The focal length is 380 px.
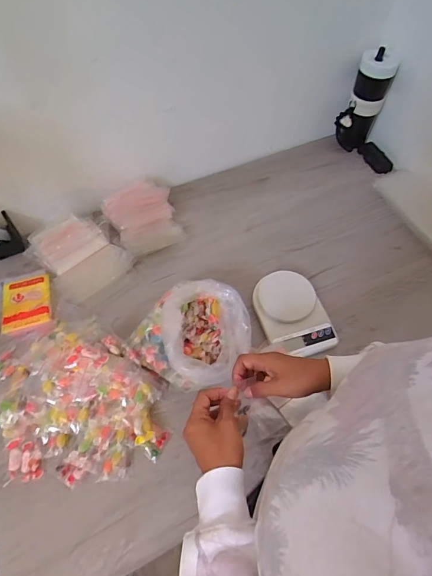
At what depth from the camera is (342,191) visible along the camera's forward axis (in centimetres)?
97.4

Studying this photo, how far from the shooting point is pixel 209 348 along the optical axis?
678 millimetres

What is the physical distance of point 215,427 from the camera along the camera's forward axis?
465mm

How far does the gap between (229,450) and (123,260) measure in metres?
0.476

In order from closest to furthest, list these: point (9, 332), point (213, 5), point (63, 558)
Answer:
point (213, 5)
point (63, 558)
point (9, 332)

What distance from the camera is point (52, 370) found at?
0.655 m

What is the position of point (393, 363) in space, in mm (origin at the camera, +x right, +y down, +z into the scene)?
(137, 58, 293)

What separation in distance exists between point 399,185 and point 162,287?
2.149ft

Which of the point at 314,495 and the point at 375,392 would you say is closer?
the point at 314,495

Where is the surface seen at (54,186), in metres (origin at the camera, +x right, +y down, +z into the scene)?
(-0.346, -0.216, 0.828)

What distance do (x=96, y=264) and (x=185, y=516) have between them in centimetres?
49.1

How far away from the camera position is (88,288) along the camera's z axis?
78.7 centimetres

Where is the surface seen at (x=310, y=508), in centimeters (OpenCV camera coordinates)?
(5.9, 13.6, 23.8)

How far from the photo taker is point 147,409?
65.1cm

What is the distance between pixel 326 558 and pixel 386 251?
78.6 cm

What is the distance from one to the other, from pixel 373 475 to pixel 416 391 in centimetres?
6.6

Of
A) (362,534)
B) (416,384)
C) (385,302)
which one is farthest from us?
(385,302)

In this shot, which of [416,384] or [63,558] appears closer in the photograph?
[416,384]

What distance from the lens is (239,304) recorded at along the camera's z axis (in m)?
0.694

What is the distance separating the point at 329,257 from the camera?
86.2 centimetres

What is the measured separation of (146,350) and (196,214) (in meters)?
0.376

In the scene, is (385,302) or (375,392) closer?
(375,392)

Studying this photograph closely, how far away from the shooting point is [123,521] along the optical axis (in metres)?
0.590
